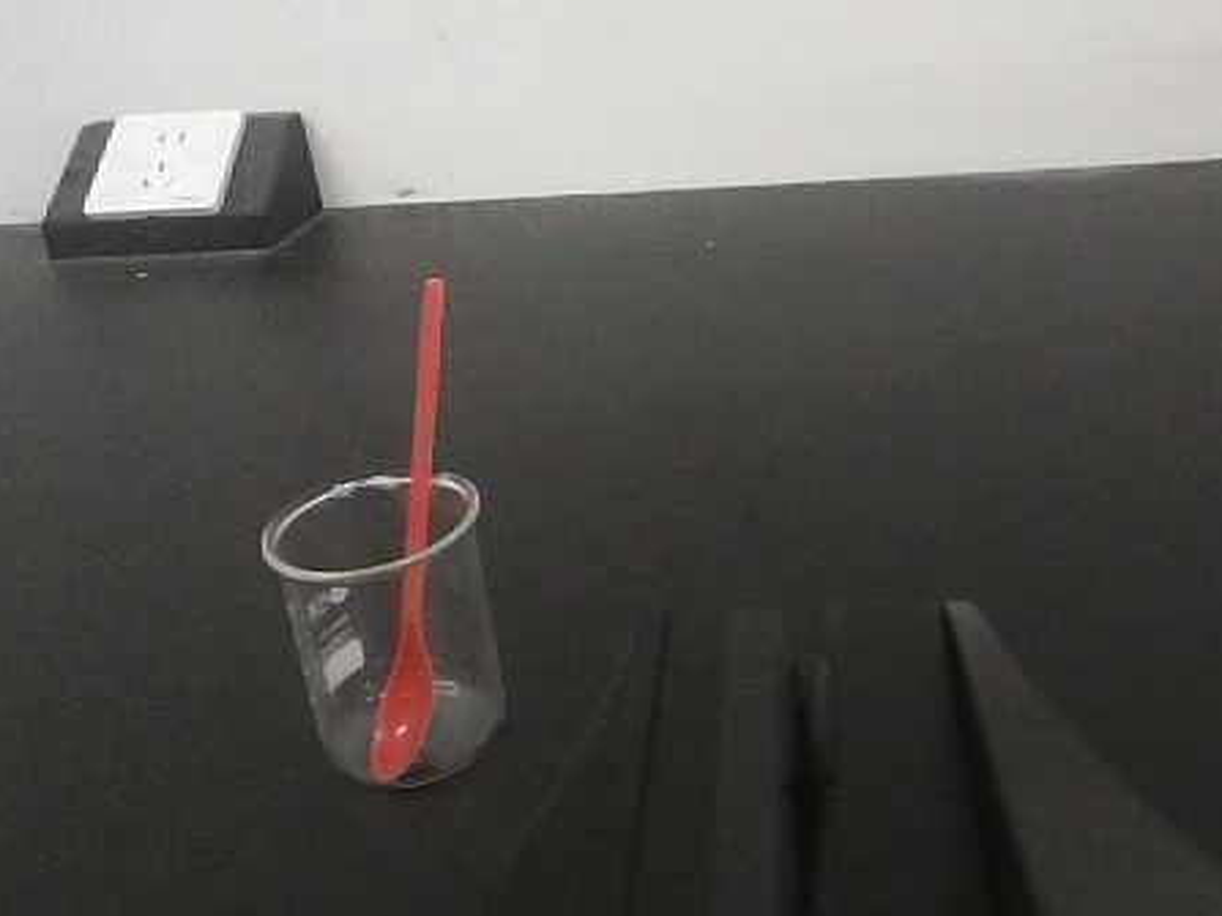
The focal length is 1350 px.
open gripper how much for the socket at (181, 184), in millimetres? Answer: 86
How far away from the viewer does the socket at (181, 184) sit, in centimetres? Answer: 85.4
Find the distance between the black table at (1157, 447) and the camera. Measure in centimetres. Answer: 53.4
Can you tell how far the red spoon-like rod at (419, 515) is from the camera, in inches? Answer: 15.4
